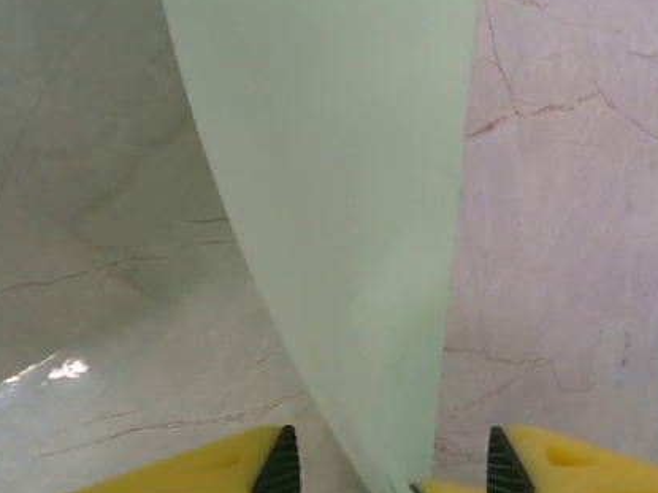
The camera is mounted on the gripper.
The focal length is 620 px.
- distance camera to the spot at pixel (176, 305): 4.7in
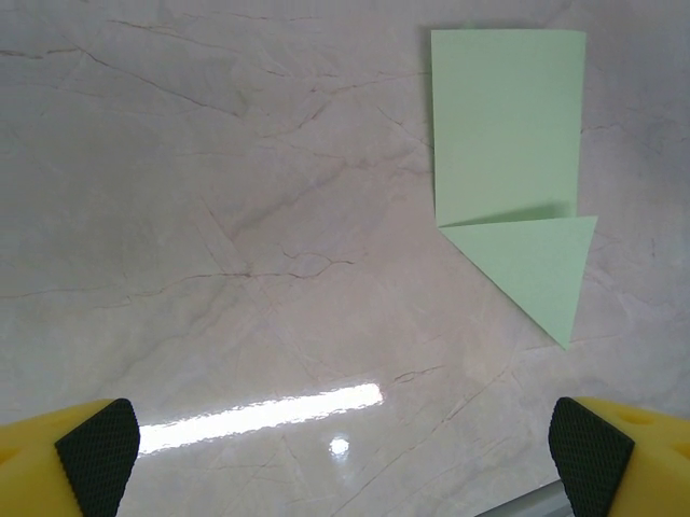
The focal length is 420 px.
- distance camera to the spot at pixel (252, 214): 7.2in
